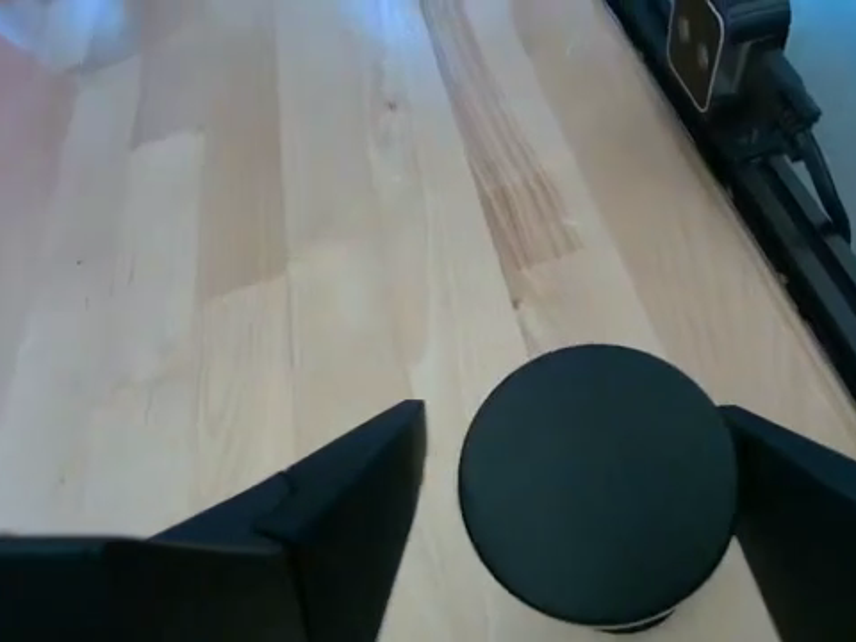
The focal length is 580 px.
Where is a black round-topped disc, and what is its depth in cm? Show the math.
Location: (596, 482)
Edges: (458, 468), (735, 502)
Apparent size = √((735 − 458)² + (502 − 468)²) = 279 px
Physical size ≈ 4.4 cm
Depth = focal length × physical size ÷ apparent size = 580 × 4.4 ÷ 279 = 9.1 cm
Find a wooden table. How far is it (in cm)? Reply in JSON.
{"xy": [259, 305], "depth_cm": 25.7}
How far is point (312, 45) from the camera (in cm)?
35.0
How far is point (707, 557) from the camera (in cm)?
8.5
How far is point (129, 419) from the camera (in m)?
0.24
